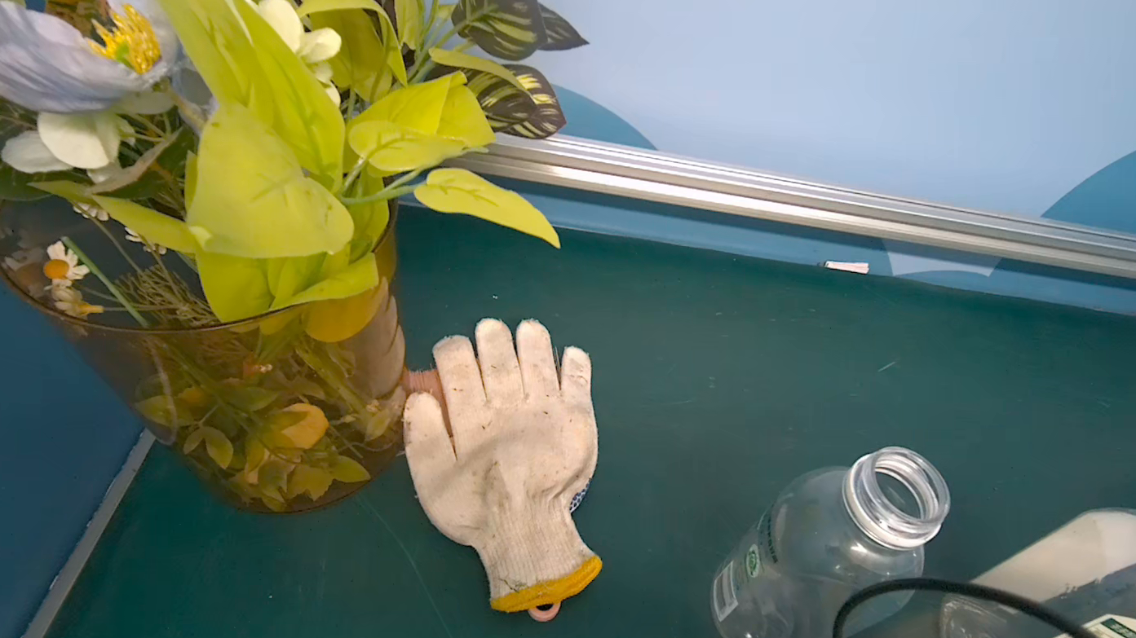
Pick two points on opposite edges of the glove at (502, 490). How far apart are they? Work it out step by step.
Actual span ~ 20.4 cm
Edges: (496, 320), (507, 611)
Apparent span = sqrt((507 - 496)**2 + (611 - 320)**2) = 291 px
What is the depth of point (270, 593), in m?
0.31
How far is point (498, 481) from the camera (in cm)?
34.1
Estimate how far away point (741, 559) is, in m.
0.30
